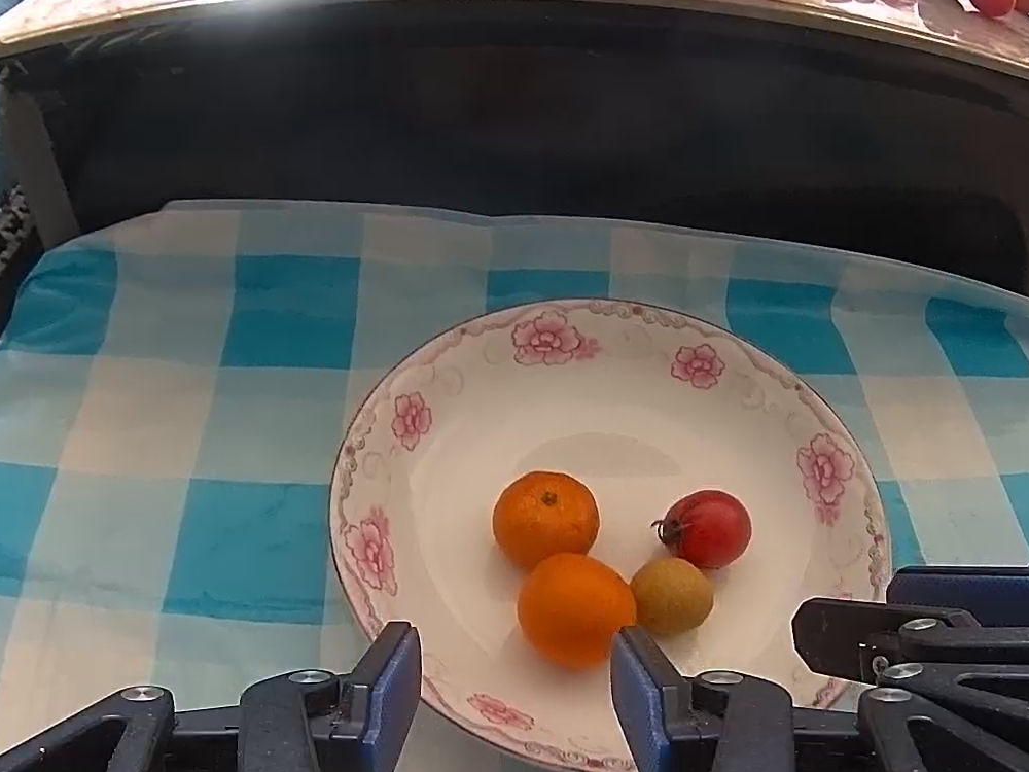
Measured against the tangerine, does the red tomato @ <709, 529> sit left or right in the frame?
right
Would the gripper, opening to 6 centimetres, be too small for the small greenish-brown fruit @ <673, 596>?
no
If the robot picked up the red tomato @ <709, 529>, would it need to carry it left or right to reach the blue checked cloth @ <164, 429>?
left
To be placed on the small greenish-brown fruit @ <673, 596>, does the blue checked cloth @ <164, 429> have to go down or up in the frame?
down
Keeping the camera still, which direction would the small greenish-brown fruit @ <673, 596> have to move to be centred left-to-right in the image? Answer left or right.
left
